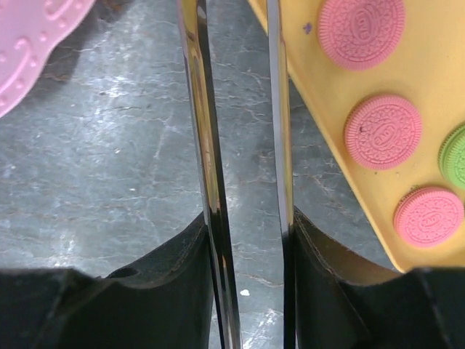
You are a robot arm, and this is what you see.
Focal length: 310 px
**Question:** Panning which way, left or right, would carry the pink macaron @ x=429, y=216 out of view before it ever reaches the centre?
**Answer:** left

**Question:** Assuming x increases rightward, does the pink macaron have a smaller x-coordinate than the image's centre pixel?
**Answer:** no

